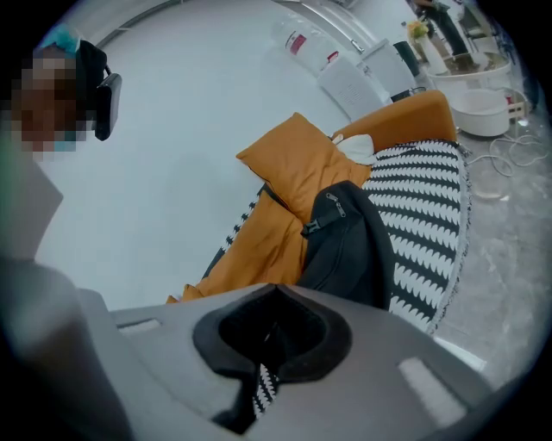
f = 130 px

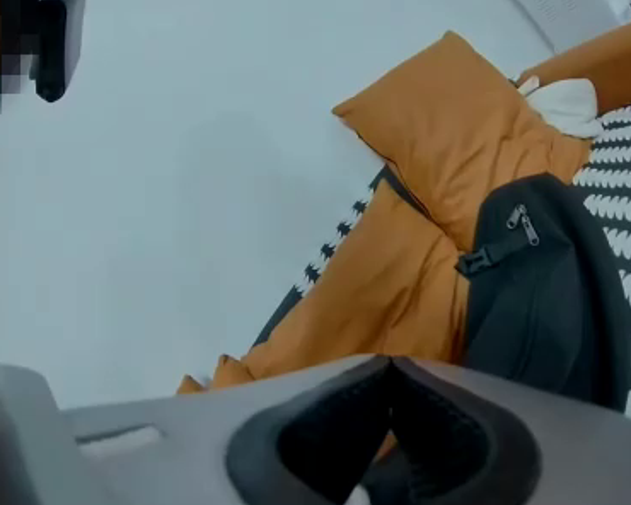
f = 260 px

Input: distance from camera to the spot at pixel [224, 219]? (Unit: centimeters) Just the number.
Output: 67.0
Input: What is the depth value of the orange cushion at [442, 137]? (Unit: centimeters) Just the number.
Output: 47.0
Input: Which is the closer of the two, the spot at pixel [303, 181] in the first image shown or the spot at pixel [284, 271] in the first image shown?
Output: spot at pixel [284, 271] in the first image shown
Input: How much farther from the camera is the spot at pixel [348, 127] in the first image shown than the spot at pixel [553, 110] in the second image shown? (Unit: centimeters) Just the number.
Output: 17.6
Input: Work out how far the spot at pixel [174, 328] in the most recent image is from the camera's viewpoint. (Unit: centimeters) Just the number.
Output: 71.1
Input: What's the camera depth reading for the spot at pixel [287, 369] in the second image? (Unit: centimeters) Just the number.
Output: 53.7
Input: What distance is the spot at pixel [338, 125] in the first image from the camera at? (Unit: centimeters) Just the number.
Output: 82.2
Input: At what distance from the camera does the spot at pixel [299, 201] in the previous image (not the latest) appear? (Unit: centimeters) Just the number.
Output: 54.5
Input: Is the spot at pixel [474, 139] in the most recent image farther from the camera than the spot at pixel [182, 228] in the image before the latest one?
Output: no
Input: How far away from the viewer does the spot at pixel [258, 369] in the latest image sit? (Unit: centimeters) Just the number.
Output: 58.6
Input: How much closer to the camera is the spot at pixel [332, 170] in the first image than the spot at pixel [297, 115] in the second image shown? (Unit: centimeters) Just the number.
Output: 11.4
